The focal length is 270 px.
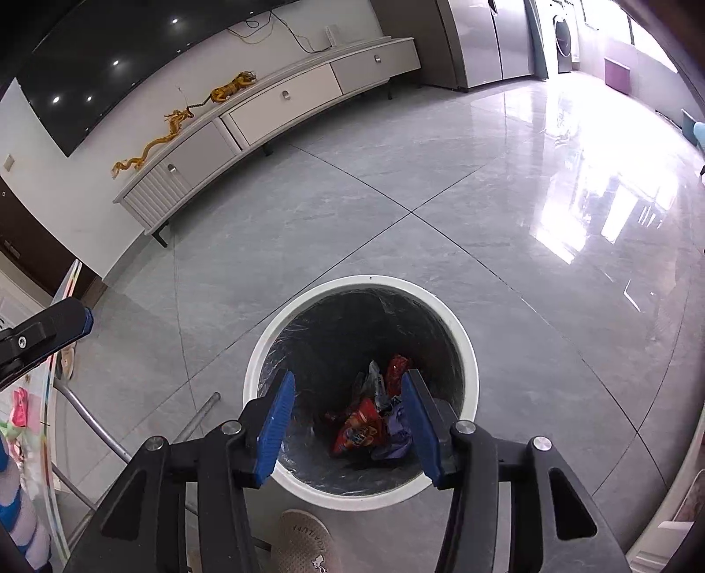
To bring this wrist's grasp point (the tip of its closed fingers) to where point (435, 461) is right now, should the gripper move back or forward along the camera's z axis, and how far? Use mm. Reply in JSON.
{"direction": "back", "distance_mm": 61}

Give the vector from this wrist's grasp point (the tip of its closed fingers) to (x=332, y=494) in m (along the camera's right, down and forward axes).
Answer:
(-0.016, 0.134, 0.075)

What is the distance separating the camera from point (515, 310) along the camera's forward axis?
0.490 m

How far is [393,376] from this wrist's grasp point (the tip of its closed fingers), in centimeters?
29.5

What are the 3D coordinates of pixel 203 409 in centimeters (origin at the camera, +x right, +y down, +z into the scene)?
(-34.4, 24.4, 54.5)

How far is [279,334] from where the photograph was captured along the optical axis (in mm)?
322

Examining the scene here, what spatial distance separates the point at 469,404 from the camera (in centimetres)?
21.2

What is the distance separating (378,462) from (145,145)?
5.417 feet

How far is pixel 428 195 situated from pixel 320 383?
0.622 metres

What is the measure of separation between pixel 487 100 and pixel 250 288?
1.492m

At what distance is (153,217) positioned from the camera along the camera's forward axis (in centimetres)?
103.7

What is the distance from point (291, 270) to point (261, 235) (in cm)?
24.8

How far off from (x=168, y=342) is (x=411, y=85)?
1.967 meters

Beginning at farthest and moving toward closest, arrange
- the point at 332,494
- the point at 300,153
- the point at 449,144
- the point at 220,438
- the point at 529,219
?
the point at 300,153, the point at 449,144, the point at 529,219, the point at 332,494, the point at 220,438

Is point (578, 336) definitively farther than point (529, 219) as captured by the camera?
No

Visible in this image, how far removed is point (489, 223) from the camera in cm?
61.5

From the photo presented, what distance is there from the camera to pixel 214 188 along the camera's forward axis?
128.7cm

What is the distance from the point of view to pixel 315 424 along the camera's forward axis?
36.7 cm

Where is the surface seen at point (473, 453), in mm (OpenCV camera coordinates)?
(36, 42, 64)

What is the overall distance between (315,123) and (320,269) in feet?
3.755

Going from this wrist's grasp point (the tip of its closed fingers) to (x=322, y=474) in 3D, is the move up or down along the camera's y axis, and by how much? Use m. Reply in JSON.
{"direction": "down", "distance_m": 0.146}

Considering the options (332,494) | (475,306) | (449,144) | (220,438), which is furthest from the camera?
(449,144)

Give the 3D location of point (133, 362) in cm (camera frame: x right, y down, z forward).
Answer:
(-85.7, 22.1, 81.6)

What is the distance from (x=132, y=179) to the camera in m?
0.845

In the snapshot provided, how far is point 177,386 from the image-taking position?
67.6cm

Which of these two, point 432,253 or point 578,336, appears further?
point 432,253

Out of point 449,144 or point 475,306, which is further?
point 449,144
